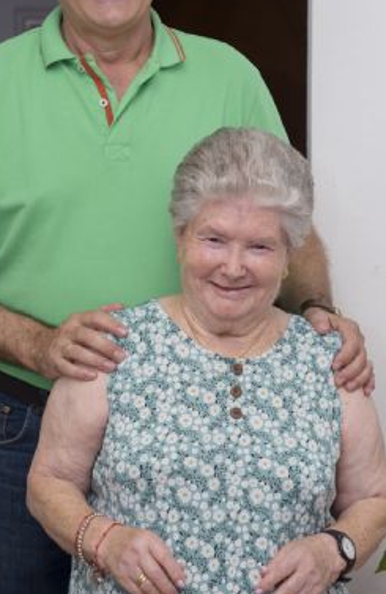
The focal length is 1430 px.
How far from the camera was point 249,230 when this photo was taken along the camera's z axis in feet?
6.57

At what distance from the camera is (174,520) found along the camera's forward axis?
1.99m

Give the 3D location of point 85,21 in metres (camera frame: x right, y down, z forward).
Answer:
(-0.17, -0.44, 2.29)

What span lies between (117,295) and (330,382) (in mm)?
401

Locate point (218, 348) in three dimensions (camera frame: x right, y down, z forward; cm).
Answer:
(4, 8, 208)

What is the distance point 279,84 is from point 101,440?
9.46ft

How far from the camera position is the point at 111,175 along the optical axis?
7.52 ft

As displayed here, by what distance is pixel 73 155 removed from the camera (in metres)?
2.29

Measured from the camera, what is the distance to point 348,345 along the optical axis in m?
2.14

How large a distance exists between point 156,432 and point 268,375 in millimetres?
185

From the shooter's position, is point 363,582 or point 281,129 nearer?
point 281,129

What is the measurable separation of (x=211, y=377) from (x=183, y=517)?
200 mm

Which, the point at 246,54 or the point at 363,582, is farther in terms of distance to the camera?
the point at 246,54

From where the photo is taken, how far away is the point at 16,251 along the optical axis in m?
2.33

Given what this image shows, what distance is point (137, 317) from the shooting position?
209cm

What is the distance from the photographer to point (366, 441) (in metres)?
2.12

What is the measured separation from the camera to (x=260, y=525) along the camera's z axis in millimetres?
2000

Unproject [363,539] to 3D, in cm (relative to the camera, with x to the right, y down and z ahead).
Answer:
(25, 35, 209)

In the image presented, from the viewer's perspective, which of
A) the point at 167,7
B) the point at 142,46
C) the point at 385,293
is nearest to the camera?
the point at 142,46

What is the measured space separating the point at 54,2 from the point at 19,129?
222cm

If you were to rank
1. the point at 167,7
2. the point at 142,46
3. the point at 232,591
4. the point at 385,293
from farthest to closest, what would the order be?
the point at 167,7 > the point at 385,293 > the point at 142,46 > the point at 232,591

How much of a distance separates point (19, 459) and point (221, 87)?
706 mm
